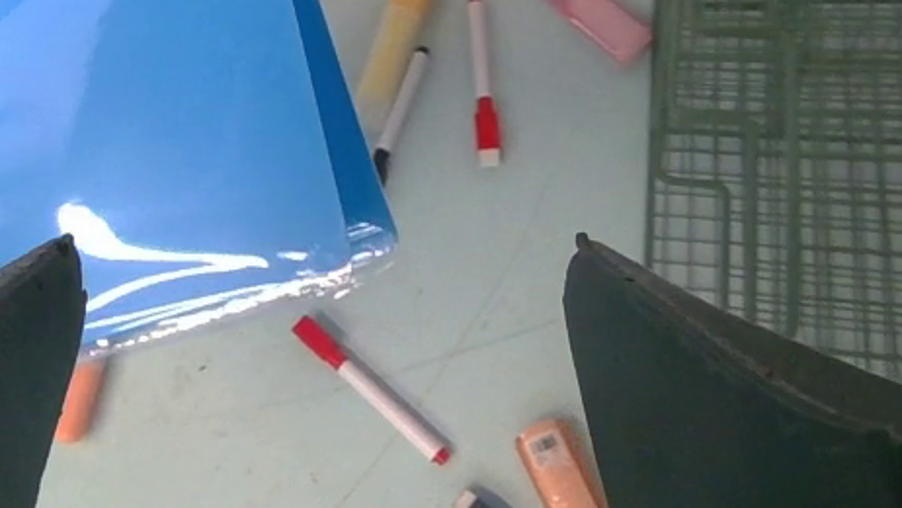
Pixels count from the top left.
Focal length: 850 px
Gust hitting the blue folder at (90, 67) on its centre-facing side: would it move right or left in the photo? left
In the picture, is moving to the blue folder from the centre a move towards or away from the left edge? towards
